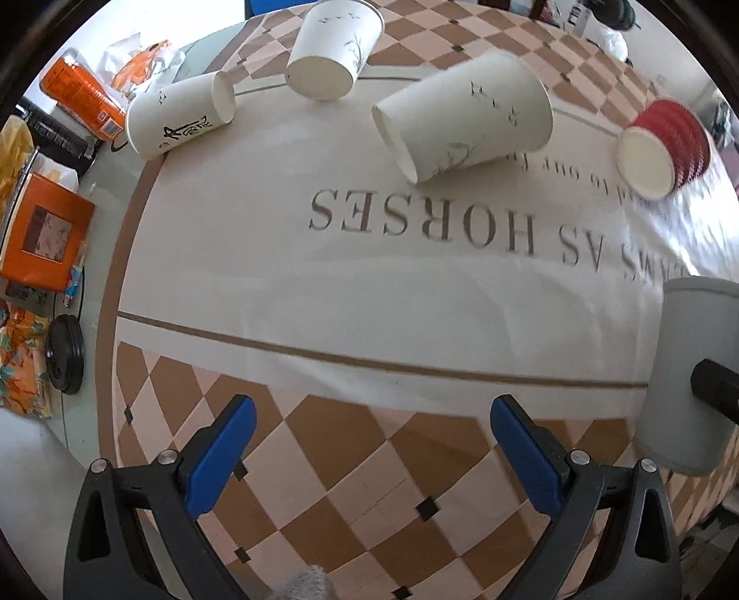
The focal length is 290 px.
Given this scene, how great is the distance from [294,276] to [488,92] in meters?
0.153

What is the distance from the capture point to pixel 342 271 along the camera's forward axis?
16.5cm

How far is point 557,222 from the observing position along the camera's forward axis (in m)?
0.157

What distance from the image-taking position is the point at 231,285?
0.171 meters

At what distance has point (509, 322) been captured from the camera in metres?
0.150

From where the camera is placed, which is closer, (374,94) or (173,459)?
(173,459)

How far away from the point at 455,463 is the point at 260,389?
12.2cm

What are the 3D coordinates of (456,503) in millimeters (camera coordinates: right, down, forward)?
(52, 120, 133)

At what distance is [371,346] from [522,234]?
11.6 cm

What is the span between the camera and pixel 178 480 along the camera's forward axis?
56 millimetres

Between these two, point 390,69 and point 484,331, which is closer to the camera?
point 484,331

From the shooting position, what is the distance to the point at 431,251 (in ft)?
0.531

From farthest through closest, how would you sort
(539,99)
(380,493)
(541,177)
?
(541,177)
(380,493)
(539,99)

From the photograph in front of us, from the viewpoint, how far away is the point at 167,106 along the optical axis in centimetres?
15.2

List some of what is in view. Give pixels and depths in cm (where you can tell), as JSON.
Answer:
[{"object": "black lid", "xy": [66, 354]}, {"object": "tablecloth", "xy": [323, 286], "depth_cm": 16.5}]

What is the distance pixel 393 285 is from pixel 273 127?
166 millimetres

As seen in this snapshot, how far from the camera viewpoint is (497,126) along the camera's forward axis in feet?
0.395

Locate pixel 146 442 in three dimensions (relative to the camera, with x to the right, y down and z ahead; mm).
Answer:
(-182, 113, 158)
